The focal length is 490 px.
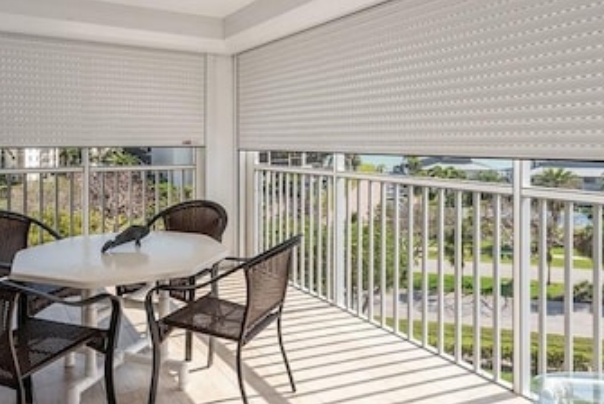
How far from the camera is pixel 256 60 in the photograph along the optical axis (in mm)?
4684

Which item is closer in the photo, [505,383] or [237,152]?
[505,383]

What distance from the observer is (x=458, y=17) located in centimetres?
277

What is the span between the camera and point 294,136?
427 cm

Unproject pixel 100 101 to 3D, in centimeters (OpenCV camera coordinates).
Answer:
(-184, -92, 424)

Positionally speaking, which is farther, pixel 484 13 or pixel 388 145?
pixel 388 145

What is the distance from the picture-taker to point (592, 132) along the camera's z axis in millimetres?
2279

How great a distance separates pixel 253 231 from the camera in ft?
16.9

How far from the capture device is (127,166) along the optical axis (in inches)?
182

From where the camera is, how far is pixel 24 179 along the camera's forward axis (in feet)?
13.5

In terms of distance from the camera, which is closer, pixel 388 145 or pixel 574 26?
pixel 574 26

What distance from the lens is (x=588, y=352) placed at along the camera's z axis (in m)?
3.00

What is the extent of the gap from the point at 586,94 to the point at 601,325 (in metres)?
1.19

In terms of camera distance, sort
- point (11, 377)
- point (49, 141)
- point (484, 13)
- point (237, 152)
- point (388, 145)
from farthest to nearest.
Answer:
point (237, 152)
point (49, 141)
point (388, 145)
point (484, 13)
point (11, 377)

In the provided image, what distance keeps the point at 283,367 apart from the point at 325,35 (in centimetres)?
247

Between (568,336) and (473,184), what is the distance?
0.92 metres

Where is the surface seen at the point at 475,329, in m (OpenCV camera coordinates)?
(1.04, 0.76, 3.16)

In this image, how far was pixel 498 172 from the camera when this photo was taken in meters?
2.89

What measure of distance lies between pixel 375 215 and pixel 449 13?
5.36 feet

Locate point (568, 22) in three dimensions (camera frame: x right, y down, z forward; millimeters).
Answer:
(1233, -846, 2292)

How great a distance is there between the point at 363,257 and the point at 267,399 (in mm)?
1605

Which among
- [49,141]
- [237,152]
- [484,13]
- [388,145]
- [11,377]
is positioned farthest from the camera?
[237,152]

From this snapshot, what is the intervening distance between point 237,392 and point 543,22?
8.11ft
